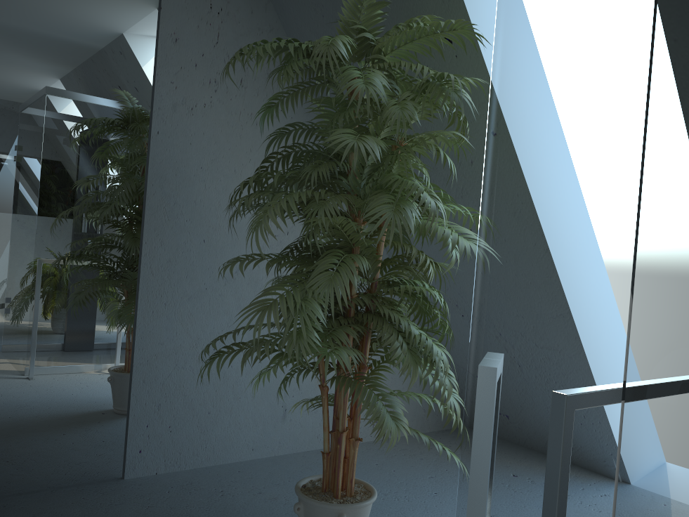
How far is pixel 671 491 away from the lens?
0.43 meters

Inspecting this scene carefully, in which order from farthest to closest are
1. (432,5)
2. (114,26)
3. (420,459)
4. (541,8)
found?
(420,459) > (114,26) > (432,5) > (541,8)

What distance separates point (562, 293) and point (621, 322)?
1.8 inches

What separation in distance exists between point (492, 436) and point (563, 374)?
0.07 metres

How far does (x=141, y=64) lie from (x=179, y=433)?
167cm

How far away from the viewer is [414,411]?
3.81m

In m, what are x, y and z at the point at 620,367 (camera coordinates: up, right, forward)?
(-0.08, 0.20, 0.45)

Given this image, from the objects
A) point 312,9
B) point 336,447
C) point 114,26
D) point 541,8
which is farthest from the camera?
point 312,9

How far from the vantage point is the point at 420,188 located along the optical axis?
68.4 inches

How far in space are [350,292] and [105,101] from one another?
1.41 metres

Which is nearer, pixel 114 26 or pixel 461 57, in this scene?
pixel 461 57

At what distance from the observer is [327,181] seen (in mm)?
2002

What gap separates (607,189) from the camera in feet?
1.48

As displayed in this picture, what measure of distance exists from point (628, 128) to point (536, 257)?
0.37 ft

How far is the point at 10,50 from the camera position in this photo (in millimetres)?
2415

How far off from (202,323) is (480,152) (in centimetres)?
149

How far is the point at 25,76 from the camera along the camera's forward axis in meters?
2.45

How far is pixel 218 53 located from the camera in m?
2.91

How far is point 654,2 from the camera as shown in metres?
0.44

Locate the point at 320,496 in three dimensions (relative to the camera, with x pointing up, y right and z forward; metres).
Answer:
(-0.80, -0.08, 2.10)

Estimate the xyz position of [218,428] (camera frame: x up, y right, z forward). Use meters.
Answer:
(-0.82, -0.61, 3.02)

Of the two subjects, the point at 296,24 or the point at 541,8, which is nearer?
the point at 541,8
